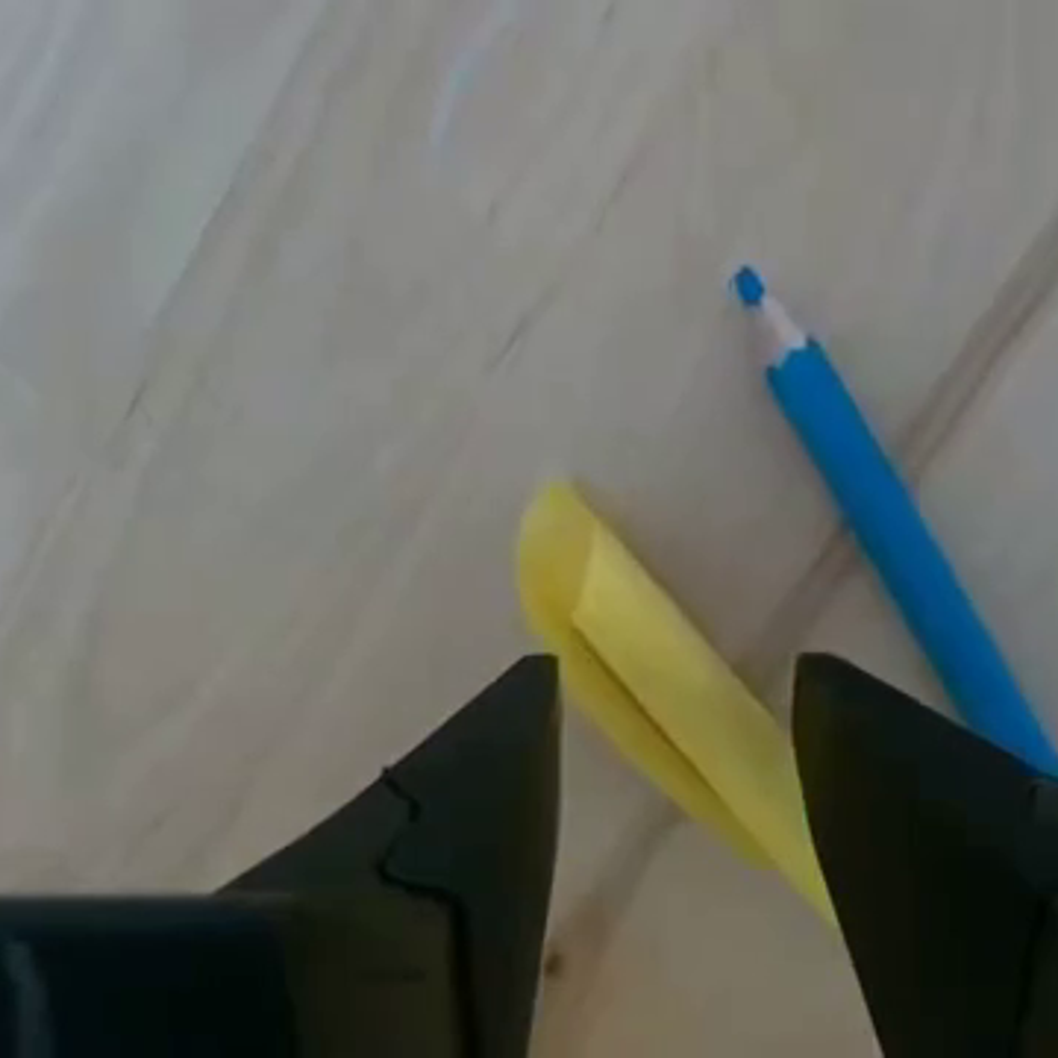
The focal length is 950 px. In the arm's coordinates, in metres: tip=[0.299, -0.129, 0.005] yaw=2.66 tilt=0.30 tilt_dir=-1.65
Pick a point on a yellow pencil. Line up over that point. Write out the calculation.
Yellow pencil: at (662, 715)
Where the gripper would land: (688, 686)
Error right in the image: about -0.003 m
Error up in the image: about -0.004 m
Image right, in the arm's axes = (cos(yaw), sin(yaw)) = (cos(2.66), sin(2.66)) = (-0.886, 0.463)
Image up, in the arm's axes = (-sin(yaw), cos(yaw)) = (-0.463, -0.886)
Move = error right * image right + error up * image up = -0.003 * (-0.886, 0.463) + (-0.004) * (-0.463, -0.886) = (0.005, 0.002) m
New position = tip + move = (0.299, -0.129) + (0.005, 0.002) = (0.304, -0.127) m
Length of the move = sqrt(0.005^2 + 0.002^2) = 0.005 m
Lined up before moving (within 0.02 m)? 0.005 < 0.02, so yes
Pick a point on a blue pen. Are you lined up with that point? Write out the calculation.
Blue pen: at (900, 530)
Where the gripper would land: (688, 686)
Error right in the image: about 0.026 m
Error up in the image: about 0.019 m
Image right, in the arm's axes = (cos(yaw), sin(yaw)) = (cos(2.66), sin(2.66)) = (-0.886, 0.463)
Image up, in the arm's axes = (-sin(yaw), cos(yaw)) = (-0.463, -0.886)
Move = error right * image right + error up * image up = 0.026 * (-0.886, 0.463) + 0.019 * (-0.463, -0.886) = (-0.032, -0.005) m
New position = tip + move = (0.299, -0.129) + (-0.032, -0.005) = (0.267, -0.134) m
Length of the move = sqrt((-0.032)^2 + (-0.005)^2) = 0.032 m
Lined up (within 0.02 m)? 0.032 >= 0.02, so no
